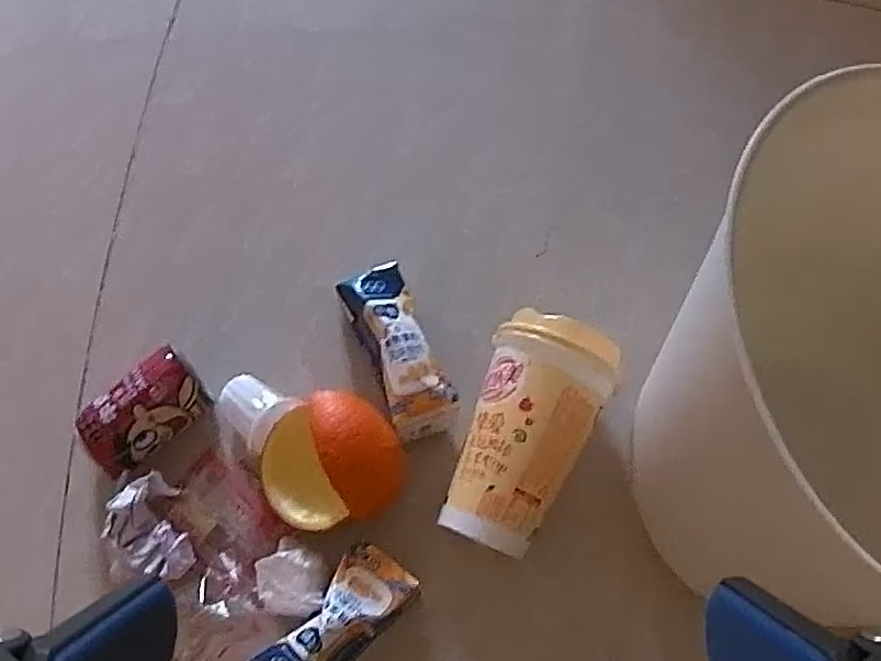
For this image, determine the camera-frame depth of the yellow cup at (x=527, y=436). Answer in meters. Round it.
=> Roughly 0.46 meters.
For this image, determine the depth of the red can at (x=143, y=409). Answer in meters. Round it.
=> Roughly 0.50 meters.
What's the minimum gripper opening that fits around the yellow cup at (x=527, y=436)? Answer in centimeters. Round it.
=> Roughly 7 centimeters.
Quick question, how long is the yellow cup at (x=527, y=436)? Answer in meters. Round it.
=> Roughly 0.14 meters.
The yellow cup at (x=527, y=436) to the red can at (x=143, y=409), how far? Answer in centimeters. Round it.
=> Roughly 24 centimeters.
